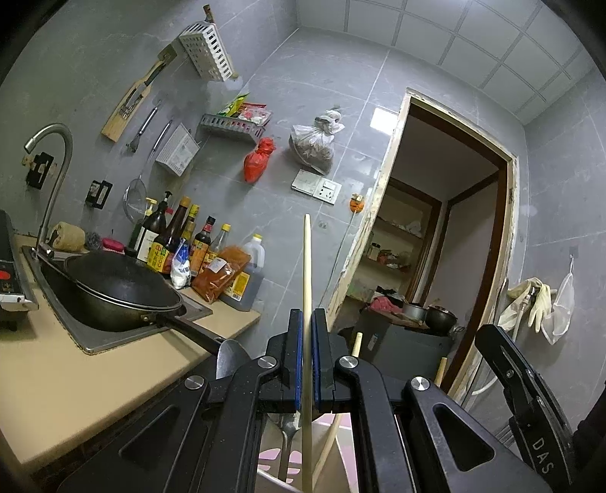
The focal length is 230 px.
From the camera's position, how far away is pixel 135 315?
0.321m

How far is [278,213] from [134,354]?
68.0 cm

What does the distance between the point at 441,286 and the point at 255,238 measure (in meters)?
1.537

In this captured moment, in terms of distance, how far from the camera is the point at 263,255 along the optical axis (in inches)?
29.97

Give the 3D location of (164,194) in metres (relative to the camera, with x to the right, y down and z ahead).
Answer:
(-0.539, -0.209, 0.784)

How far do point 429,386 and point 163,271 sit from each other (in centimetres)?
73.2

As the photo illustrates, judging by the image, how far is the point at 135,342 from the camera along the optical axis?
10.30 inches

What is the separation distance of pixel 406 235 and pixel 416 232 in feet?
0.339

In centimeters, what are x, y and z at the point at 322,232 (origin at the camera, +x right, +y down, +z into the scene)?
(6.8, -4.9, 83.3)

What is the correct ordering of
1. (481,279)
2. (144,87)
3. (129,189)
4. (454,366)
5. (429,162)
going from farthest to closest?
1. (429,162)
2. (481,279)
3. (454,366)
4. (129,189)
5. (144,87)

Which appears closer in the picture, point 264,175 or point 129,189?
point 129,189

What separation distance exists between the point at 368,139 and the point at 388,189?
143.1 cm

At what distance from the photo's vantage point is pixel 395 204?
86.44 inches

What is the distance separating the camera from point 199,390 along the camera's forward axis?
60mm

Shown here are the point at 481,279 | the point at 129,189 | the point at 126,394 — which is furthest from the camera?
the point at 481,279

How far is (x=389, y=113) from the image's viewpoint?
890 millimetres

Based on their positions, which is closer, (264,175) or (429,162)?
(264,175)

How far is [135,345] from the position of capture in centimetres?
25.7

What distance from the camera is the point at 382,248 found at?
84.72 inches

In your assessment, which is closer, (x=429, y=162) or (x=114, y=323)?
(x=114, y=323)

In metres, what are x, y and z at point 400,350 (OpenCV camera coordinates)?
(0.527, 0.558, 1.098)

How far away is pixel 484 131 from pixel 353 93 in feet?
2.481

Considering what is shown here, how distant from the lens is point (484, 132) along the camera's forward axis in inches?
34.15
